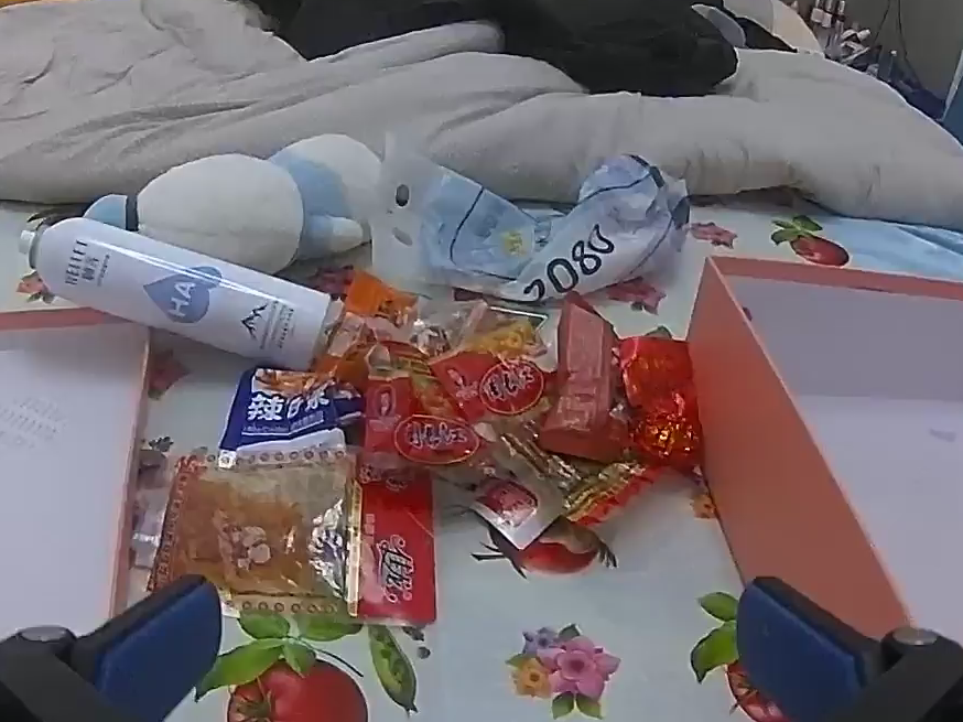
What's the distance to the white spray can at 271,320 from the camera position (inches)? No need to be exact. About 22 inches.
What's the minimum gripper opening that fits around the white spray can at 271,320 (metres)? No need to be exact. About 0.06 metres.
